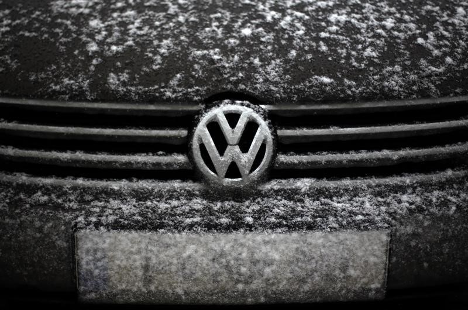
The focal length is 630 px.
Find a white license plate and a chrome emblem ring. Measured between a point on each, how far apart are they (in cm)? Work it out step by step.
White license plate: pixel (230, 268), depth ≈ 104.3 cm
Chrome emblem ring: pixel (232, 145), depth ≈ 104.0 cm
Difference in the image plane ≈ 20.3 cm
Depth difference = 104.3 − 104.0 = 0.3 cm
Total distance = √(difference in the image plane² + depth difference²) = √(20.3² + 0.3²) = 20.3 cm
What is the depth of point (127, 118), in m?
1.091
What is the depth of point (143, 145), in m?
1.094
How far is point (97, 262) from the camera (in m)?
1.040
